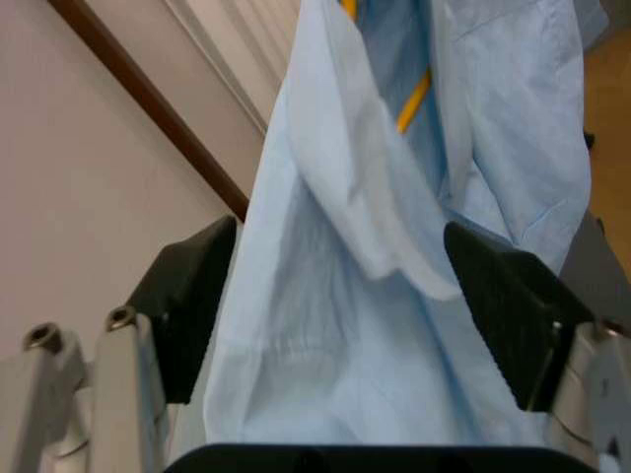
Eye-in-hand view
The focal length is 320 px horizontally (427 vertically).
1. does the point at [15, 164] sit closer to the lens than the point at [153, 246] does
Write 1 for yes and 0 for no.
1
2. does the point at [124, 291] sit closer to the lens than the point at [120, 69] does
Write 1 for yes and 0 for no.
1
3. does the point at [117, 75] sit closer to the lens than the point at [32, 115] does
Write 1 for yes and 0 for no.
0
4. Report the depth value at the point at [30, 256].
Roughly 45.3 centimetres.
